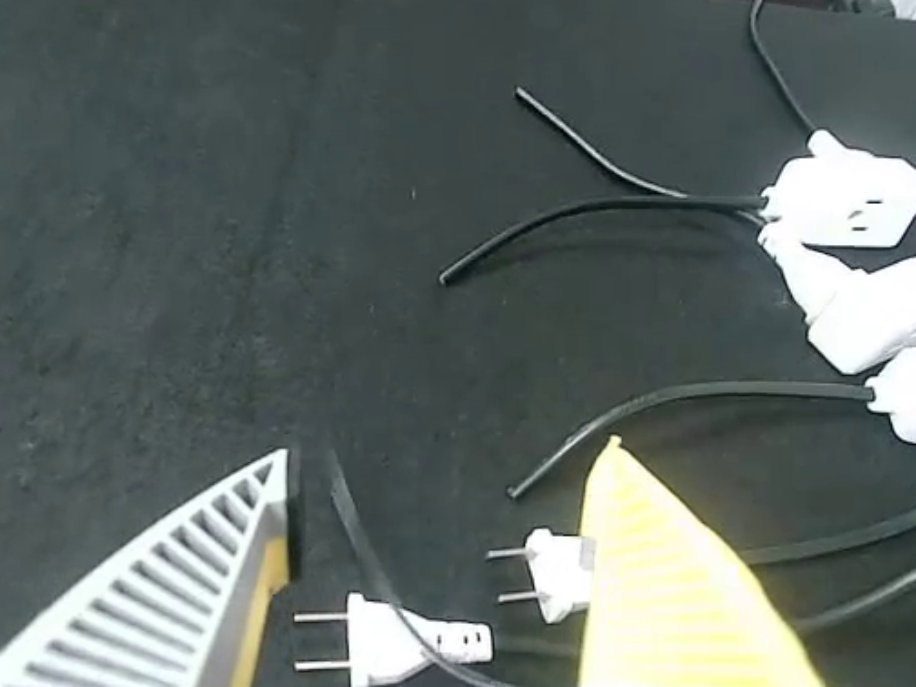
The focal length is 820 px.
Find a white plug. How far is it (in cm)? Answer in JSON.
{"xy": [842, 197], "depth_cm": 29.6}
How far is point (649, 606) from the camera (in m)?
0.10
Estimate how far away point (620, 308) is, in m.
0.29
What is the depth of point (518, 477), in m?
0.25
